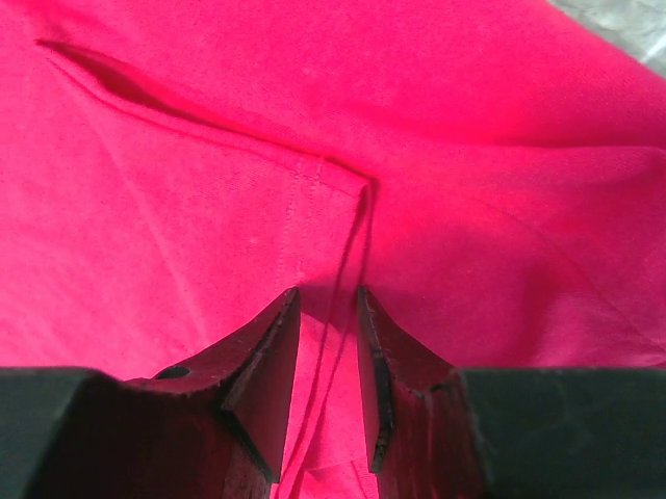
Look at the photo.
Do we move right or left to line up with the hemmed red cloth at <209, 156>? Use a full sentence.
Compared with the jaws, the hemmed red cloth at <209, 156> is off to the left.
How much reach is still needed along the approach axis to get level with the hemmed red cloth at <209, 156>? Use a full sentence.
Counting only the direction the gripper points, the hemmed red cloth at <209, 156> is ahead of the jaw tips by 2.6 cm.
